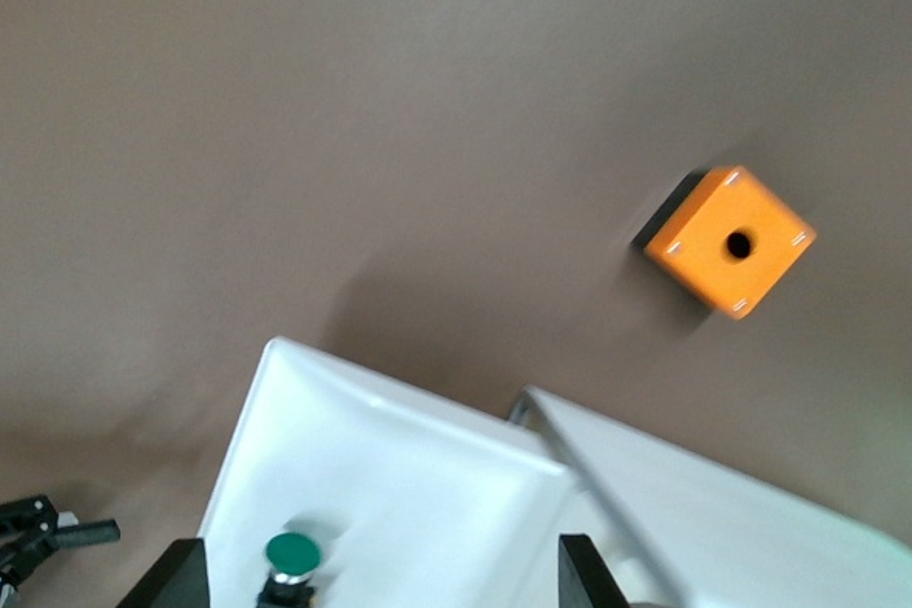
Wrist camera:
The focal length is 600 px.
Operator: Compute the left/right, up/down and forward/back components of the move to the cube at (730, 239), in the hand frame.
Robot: From the current fingertip position, the cube at (730, 239) is reached by moving 0.227 m right, 0.092 m up and 0.257 m forward.
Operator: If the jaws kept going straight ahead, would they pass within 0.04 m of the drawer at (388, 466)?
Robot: No
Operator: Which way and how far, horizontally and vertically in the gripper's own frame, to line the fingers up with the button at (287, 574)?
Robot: In the gripper frame, pointing the fingers straight at the button at (287, 574) calls for a shift of 0.075 m left and 0.127 m down.
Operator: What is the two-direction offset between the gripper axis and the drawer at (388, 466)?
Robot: To center the drawer at (388, 466) on the tool axis, the gripper moves 0.011 m left and 0.067 m down.
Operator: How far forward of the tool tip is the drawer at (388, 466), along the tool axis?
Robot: Counting only the direction the gripper points, the drawer at (388, 466) is ahead of the jaw tips by 0.253 m.
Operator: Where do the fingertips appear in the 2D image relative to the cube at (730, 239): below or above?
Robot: In the 2D image, the fingertips are below the cube at (730, 239).
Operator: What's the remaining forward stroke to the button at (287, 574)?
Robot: Depth-wise, along the approach, the button at (287, 574) lies in front of the fingers by 0.214 m.
